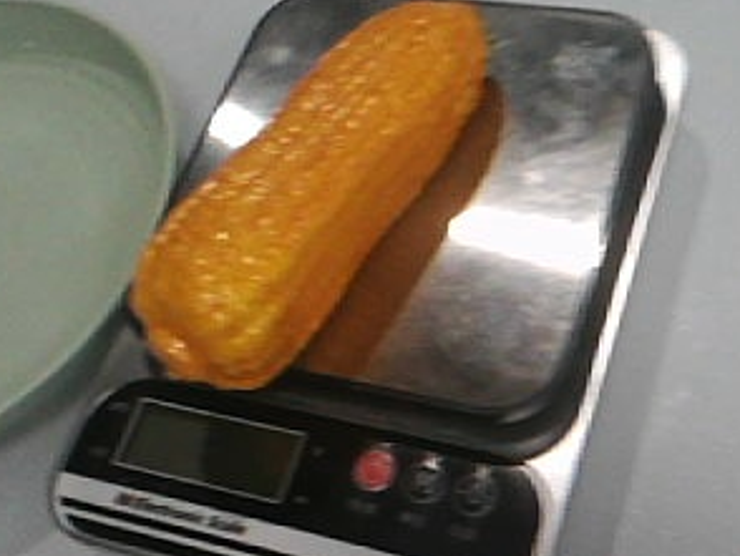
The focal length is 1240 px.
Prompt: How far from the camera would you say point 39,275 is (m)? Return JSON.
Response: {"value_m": 0.426}

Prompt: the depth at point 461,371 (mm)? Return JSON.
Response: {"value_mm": 325}

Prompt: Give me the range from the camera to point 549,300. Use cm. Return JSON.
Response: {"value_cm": 32.8}

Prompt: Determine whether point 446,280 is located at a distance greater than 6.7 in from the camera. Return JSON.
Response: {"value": true}

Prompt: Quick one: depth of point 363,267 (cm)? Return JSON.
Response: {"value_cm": 35.2}

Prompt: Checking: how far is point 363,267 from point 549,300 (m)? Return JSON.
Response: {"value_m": 0.056}

